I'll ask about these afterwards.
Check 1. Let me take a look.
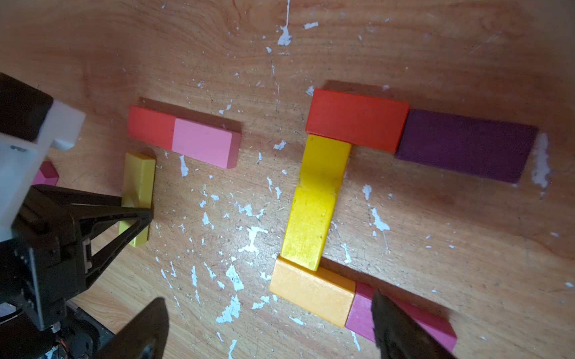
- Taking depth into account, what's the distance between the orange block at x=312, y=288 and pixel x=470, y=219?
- 11.0 cm.
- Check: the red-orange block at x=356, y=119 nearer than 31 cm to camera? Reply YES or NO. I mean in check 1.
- YES.
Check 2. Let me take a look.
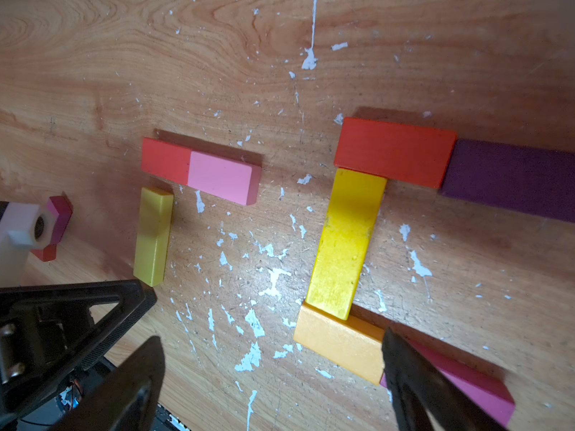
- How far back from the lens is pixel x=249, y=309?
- 21.0 cm.
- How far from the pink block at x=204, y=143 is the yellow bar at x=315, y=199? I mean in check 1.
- 10.3 cm.
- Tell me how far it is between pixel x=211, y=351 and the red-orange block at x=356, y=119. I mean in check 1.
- 24.8 cm.
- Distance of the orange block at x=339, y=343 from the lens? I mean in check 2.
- 16.6 cm.
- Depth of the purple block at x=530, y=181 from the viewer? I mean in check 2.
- 12.1 cm.
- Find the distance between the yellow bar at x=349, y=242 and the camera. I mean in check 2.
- 15.7 cm.
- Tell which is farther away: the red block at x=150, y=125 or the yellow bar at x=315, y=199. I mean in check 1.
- The red block.
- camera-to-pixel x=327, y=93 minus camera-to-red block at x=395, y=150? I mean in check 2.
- 2.4 cm.
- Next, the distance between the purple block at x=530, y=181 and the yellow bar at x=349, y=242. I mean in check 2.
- 9.0 cm.
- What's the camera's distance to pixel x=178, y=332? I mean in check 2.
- 24.8 cm.
